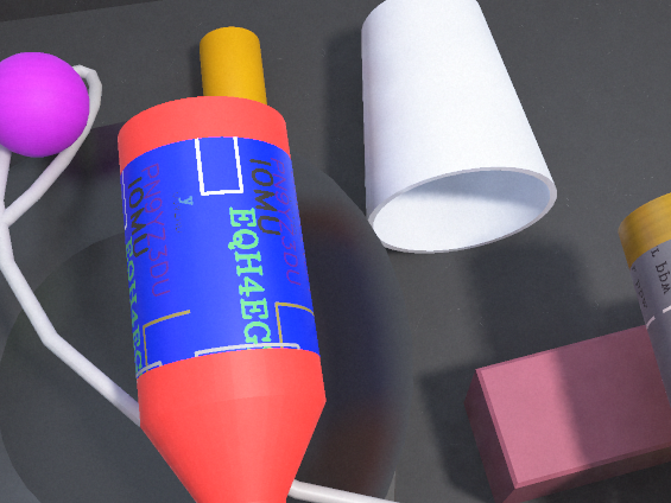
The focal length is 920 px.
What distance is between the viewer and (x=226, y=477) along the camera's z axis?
10.90 inches

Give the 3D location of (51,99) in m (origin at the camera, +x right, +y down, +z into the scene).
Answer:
(-0.111, -0.060, 0.359)

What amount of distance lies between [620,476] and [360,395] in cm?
12.5

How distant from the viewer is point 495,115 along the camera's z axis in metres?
0.38

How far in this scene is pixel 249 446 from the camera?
0.28m

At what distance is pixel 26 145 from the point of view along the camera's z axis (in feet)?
1.20

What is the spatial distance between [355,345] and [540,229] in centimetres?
12.8

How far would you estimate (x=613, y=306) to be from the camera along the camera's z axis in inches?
16.73

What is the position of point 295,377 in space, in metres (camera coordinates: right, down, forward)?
(-0.012, 0.039, 0.282)

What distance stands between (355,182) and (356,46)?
0.08 metres

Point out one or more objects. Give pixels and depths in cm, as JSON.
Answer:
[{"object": "cup", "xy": [444, 128], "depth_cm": 37.3}, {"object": "bottle", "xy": [221, 313], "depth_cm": 27.9}, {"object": "ball", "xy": [35, 104], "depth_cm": 35.6}]

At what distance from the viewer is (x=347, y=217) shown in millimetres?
379

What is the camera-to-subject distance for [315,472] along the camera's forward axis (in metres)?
0.35

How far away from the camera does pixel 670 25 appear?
484 mm
